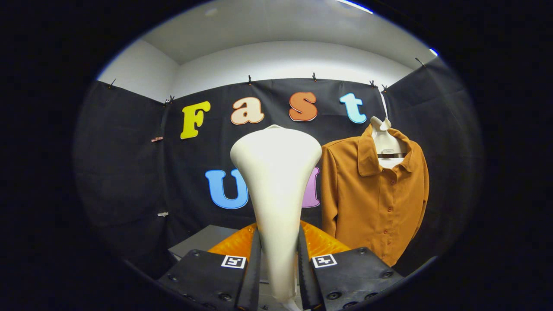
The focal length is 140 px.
How far away does the surface at [286, 200] sit from the point where this was shot?
=> approx. 11.0 cm
Which is further into the scene, the surface at [224, 68] or the steamer located at [276, 173]?
=> the surface at [224, 68]
How far does the camera sit from the surface at [386, 199]?
=> approx. 31.0 cm
Distance from camera to the surface at [316, 124]: does it exceed 70 cm?
=> yes
Based on this photo, what's the distance between the steamer located at [276, 173] and the surface at [316, 124]?
=> approx. 85.6 cm
Tell me the distance between the surface at [386, 199] and the surface at [323, 172].
=> approx. 22.3 cm
